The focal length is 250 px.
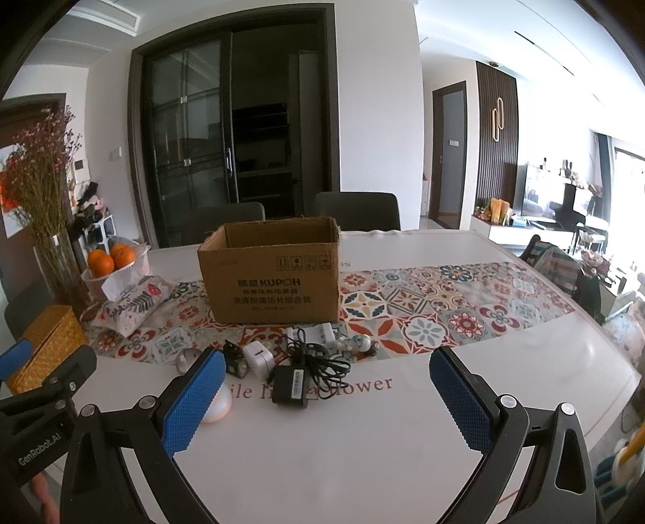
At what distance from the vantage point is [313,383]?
1.056 feet

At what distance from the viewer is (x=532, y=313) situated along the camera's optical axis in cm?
41.5

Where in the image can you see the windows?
[629,189]

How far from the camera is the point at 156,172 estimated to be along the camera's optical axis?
4.799 ft

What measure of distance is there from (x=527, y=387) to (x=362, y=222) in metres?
0.876

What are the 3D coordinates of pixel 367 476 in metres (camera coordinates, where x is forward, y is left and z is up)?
(0.202, -0.045, -0.215)

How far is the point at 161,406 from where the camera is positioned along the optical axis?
0.199 feet

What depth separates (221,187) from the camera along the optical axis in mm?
1612

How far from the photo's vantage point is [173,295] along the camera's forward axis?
0.533m

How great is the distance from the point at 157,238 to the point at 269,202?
3.305ft

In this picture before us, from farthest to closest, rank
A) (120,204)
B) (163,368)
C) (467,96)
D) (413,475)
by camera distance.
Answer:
1. (467,96)
2. (120,204)
3. (163,368)
4. (413,475)

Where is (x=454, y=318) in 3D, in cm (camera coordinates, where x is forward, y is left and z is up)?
(43.2, -24.8, -7.9)

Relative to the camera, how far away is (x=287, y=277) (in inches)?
15.12

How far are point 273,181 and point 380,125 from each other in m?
0.906

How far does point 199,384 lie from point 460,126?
13.155 feet

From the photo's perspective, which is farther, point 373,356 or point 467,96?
point 467,96

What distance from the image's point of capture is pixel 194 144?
1432mm

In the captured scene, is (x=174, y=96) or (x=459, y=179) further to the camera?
(x=459, y=179)
